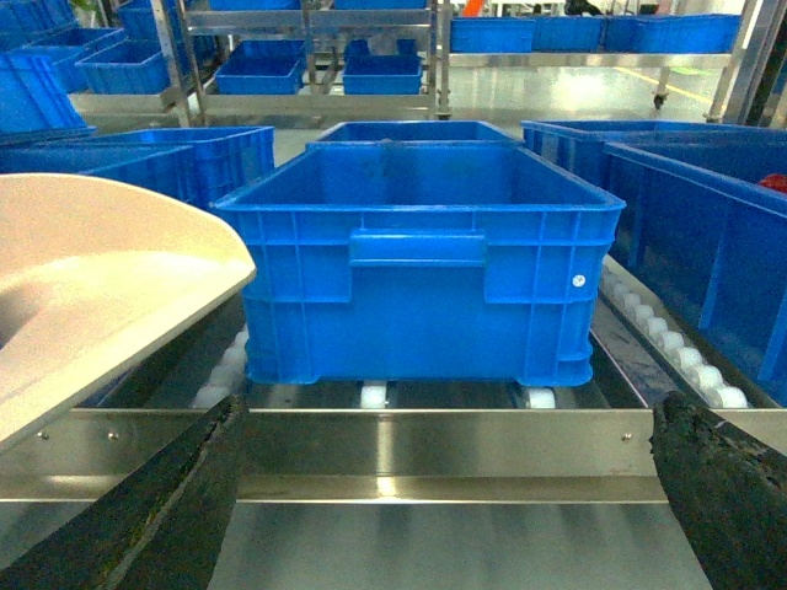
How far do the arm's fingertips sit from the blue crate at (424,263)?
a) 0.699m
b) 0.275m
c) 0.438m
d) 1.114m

b

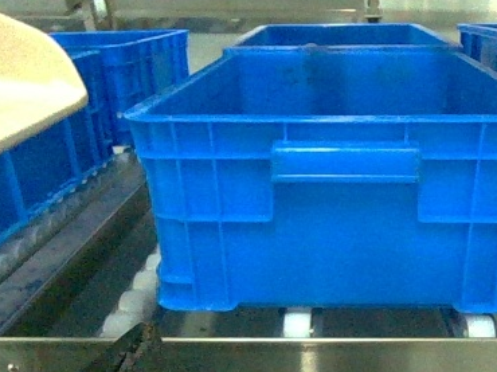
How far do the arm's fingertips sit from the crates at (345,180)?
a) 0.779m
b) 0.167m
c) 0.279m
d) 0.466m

c

